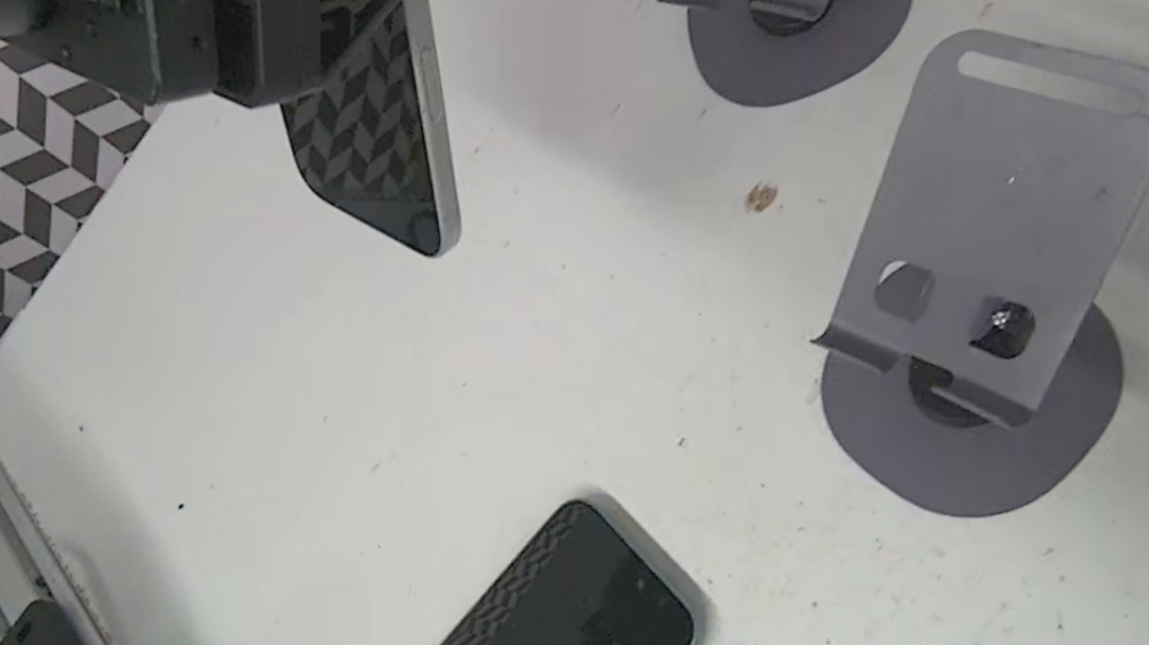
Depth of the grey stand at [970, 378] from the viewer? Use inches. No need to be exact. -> 10 inches.
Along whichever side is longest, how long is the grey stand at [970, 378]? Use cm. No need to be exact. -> 14 centimetres.
